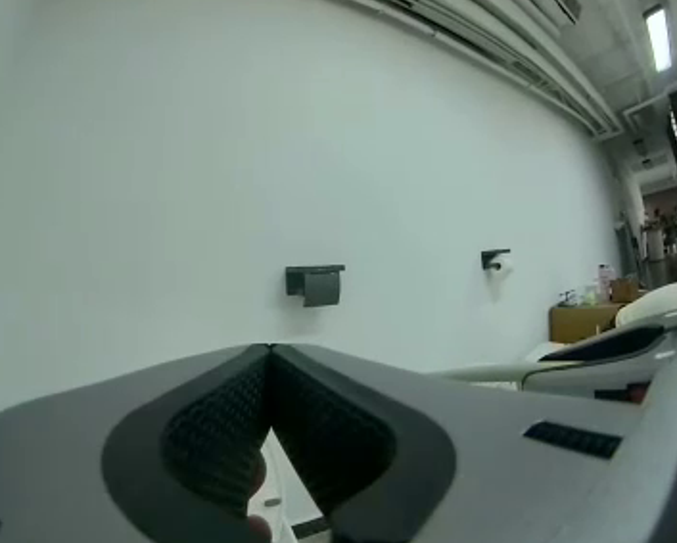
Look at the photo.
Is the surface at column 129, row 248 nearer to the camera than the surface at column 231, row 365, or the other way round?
The closer one is the surface at column 231, row 365.
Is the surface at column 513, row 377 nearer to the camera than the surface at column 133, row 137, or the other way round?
The closer one is the surface at column 513, row 377.
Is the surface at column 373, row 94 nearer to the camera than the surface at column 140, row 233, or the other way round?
The closer one is the surface at column 140, row 233.
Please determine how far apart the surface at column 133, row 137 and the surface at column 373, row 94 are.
1.091 metres
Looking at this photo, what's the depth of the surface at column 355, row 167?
It's about 1.153 metres away.
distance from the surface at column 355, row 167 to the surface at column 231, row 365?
Just about 1.157 metres.
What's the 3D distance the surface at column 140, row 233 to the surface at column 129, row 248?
Just about 0.059 metres.
